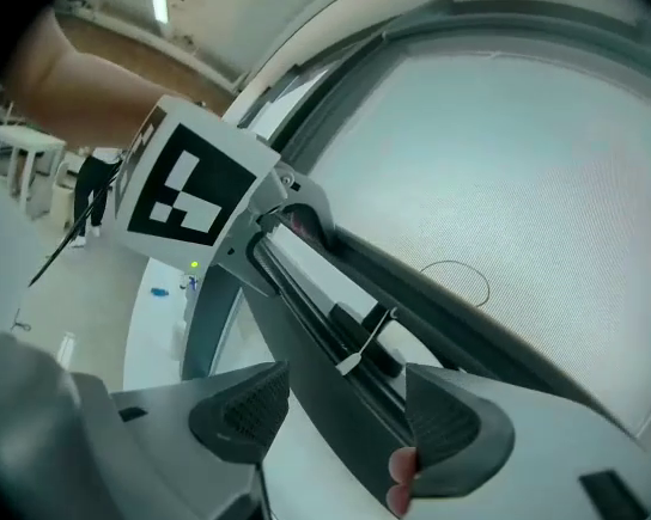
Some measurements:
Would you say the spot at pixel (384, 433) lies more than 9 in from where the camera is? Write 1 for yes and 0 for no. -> 0
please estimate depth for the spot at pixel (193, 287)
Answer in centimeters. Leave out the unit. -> 84.4
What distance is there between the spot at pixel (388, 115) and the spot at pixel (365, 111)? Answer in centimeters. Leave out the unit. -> 9.3
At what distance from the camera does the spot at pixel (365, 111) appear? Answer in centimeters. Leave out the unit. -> 40.5
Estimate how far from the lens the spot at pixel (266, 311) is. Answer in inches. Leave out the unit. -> 11.3
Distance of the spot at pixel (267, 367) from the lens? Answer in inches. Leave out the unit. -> 3.1
